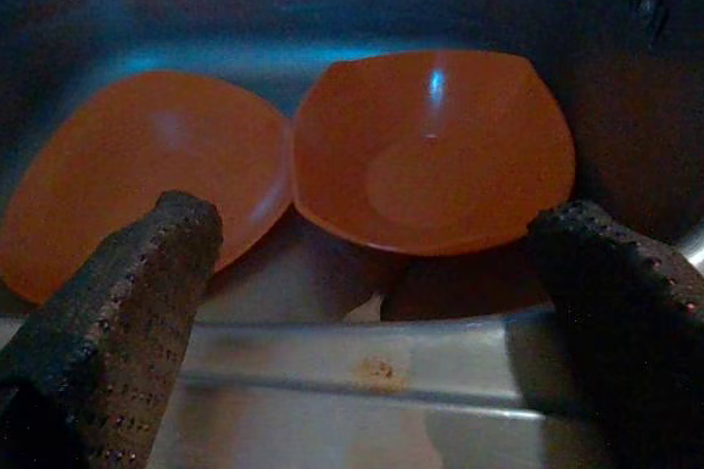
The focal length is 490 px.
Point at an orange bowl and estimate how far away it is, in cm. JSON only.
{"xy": [429, 152], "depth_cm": 36.0}
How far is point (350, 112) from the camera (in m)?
0.371
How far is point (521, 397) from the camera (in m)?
0.080
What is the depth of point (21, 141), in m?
0.401
